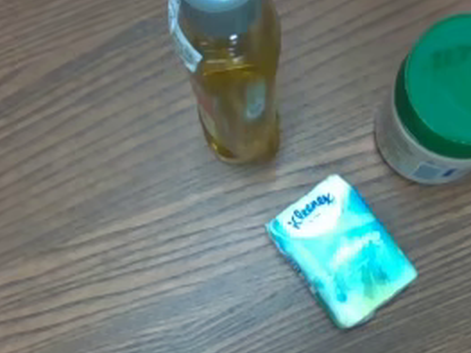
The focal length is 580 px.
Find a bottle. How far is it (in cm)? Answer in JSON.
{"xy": [221, 9], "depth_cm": 20.3}
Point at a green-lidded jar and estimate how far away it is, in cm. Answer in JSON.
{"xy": [464, 101], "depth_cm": 27.0}
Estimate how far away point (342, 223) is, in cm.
32.2
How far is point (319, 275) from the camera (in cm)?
32.1
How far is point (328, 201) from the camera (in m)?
0.324
